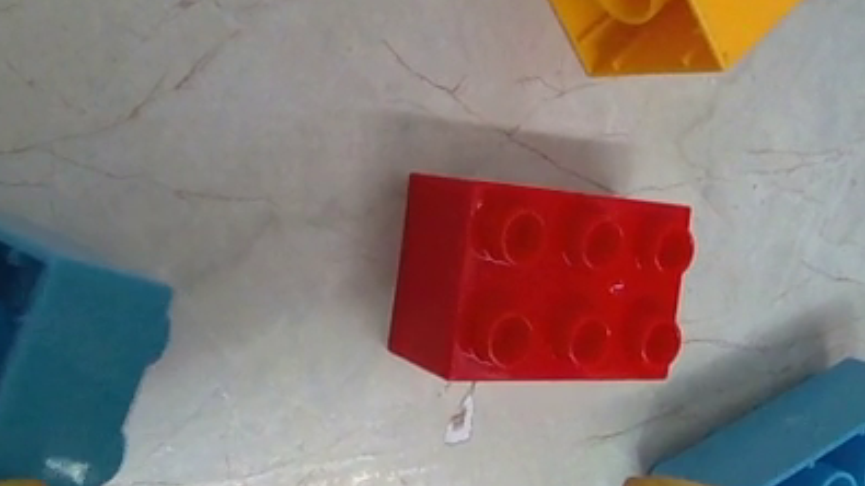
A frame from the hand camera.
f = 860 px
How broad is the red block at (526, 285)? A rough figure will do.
About 31 mm.
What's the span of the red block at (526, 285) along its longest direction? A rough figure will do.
About 50 mm.
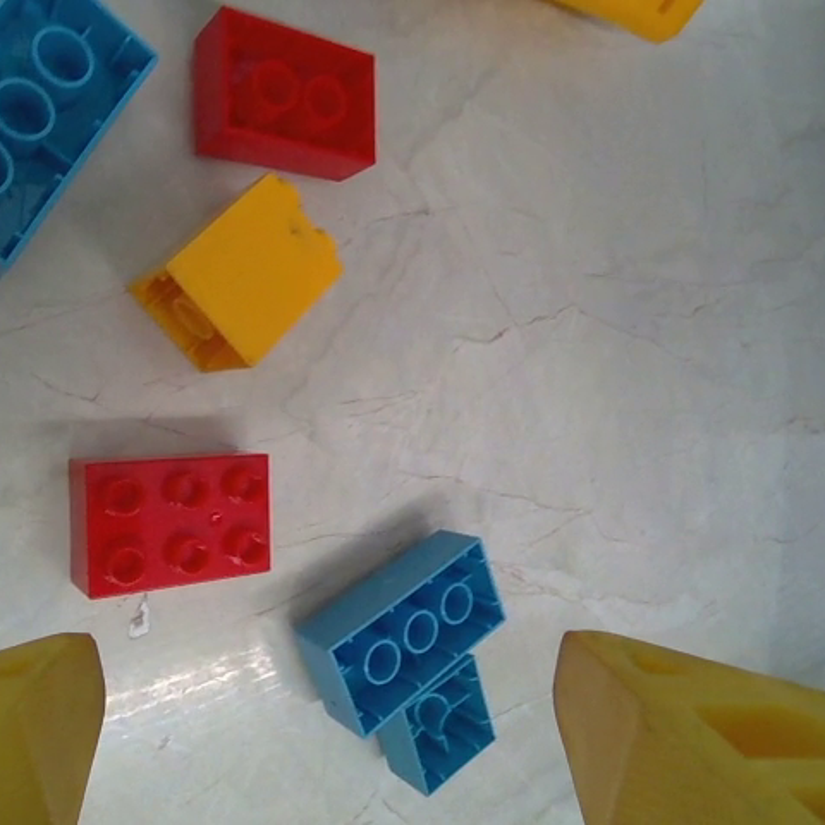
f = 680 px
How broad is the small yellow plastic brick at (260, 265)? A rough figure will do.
About 31 mm.
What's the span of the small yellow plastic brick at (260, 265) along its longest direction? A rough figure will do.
About 49 mm.
